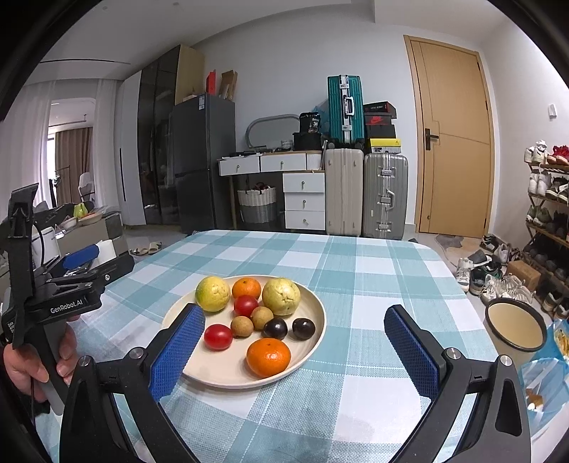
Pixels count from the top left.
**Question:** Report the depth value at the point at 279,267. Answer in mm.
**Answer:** approximately 419 mm

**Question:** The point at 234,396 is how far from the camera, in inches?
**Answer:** approximately 6.4 in

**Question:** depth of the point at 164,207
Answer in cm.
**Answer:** approximately 235.7 cm

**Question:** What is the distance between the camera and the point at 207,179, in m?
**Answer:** approximately 1.890 m

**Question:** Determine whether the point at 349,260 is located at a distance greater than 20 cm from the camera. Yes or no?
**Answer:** yes

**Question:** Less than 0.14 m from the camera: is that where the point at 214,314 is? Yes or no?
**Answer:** no

